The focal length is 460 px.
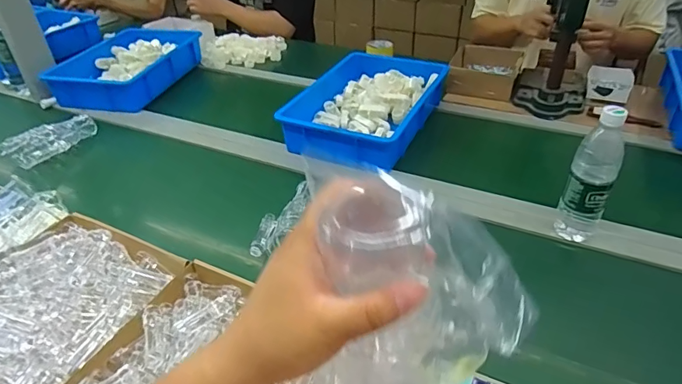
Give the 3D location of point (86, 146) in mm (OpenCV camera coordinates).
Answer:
(-624, -112, 1118)

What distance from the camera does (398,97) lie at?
41.72 inches

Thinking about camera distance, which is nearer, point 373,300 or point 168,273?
point 373,300

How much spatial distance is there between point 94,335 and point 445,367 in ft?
1.519

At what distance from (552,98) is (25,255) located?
3.566ft

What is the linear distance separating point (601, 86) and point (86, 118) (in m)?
1.268

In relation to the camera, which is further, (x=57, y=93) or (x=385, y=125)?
(x=57, y=93)

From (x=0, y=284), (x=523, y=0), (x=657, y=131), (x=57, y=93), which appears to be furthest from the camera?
(x=523, y=0)

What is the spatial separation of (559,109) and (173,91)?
1.115m

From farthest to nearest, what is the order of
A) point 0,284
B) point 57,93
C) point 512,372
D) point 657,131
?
point 57,93 > point 657,131 > point 0,284 > point 512,372

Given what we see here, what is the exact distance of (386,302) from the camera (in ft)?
0.711

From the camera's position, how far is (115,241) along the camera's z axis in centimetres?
71.7

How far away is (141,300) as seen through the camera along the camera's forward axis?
25.15 inches

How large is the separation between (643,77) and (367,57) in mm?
1927

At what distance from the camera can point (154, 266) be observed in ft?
2.269

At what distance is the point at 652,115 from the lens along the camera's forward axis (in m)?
1.135

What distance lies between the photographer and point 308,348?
0.229 metres

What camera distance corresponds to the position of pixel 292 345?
22.9 cm

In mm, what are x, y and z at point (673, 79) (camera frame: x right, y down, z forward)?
(787, -267, 1078)

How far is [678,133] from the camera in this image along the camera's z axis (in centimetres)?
98.0

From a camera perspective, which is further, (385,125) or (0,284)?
(385,125)

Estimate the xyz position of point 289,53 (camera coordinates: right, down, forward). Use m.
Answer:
(-0.175, -0.467, 1.543)

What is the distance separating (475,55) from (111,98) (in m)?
1.024
